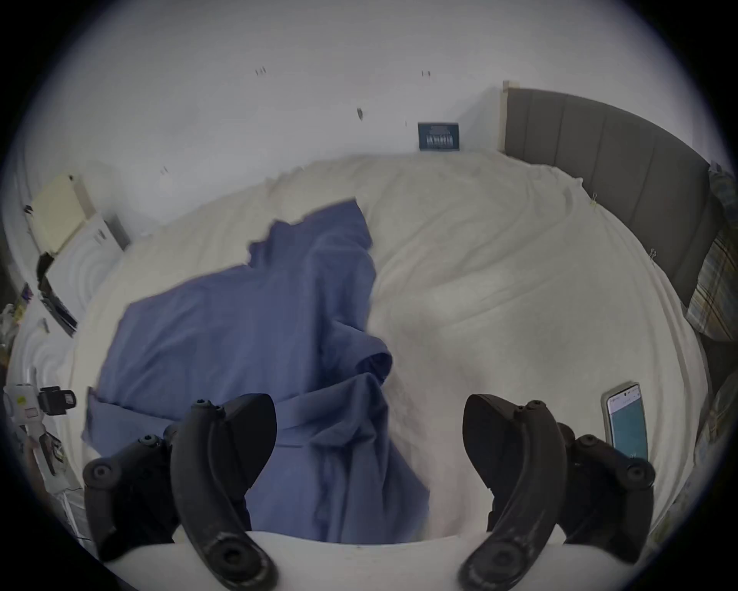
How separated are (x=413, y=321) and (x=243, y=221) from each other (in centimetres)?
46.8

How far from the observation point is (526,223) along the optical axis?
0.290 meters

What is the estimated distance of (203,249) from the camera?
0.400 metres

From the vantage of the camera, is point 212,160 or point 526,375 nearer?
point 526,375

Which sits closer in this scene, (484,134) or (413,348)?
(413,348)

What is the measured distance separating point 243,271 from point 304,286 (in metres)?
0.144

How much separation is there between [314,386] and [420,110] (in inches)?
37.81

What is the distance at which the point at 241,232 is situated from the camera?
40.6 centimetres

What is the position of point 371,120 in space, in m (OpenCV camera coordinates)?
(0.009, -0.674, 0.668)

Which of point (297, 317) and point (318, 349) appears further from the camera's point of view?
point (297, 317)

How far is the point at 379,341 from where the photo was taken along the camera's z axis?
17.7cm

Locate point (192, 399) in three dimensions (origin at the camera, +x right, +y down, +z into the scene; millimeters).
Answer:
(-199, 117, 175)

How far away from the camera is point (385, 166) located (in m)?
0.558

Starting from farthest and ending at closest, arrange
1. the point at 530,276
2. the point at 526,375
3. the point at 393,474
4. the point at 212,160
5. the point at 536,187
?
the point at 212,160, the point at 536,187, the point at 530,276, the point at 526,375, the point at 393,474

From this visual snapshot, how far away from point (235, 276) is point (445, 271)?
0.297m

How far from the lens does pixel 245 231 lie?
40.7 cm

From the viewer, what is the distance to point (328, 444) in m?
0.126

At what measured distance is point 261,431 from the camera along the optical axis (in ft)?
0.261

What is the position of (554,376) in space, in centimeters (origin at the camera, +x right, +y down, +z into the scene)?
(17.9, 7.8, 15.2)

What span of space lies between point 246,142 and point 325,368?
37.89 inches

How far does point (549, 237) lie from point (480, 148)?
761 mm

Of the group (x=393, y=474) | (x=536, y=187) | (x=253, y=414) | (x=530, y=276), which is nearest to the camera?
(x=253, y=414)

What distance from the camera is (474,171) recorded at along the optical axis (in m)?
0.477
